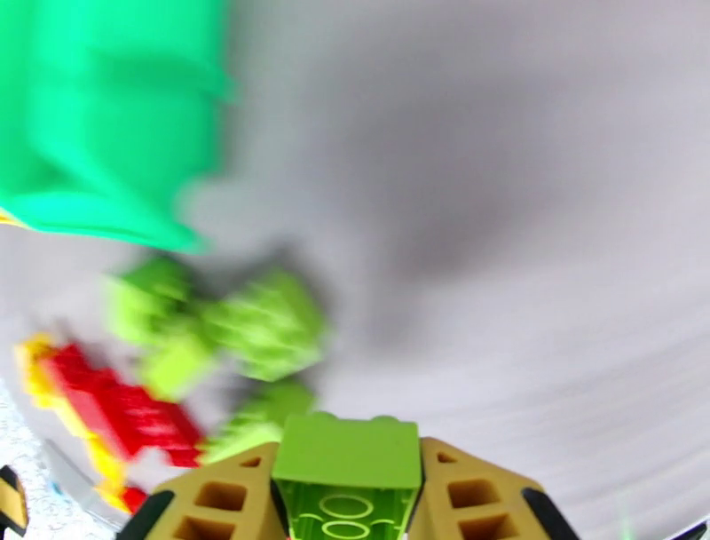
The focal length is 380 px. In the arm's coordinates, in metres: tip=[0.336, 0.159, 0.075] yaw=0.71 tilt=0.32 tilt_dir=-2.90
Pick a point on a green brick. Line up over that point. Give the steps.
Green brick: at (346, 475)
Where the gripper would land: (359, 459)
Offset right in the picture ≈ 0.002 m
Offset up in the picture ≈ 0.016 m (as if seen from straight overhead; perspective puts the point's pixel below the landing spot)
Picture right, in the arm's axes = (cos(yaw), sin(yaw)) = (cos(0.71), sin(0.71)) = (0.758, 0.652)
Picture up, in the arm's axes = (-sin(yaw), cos(yaw)) = (-0.652, 0.758)
Move = offset right × picture right + offset up × picture up = 0.002 × (0.758, 0.652) + 0.016 × (-0.652, 0.758) = (-0.009, 0.013) m
New position = tip + move = (0.336, 0.159) + (-0.009, 0.013) = (0.327, 0.172) m
Length of the move = √((-0.009)² + 0.013²) = 0.016 m
Lined up before the move (within 0.02 m)? 0.016 < 0.02, so yes
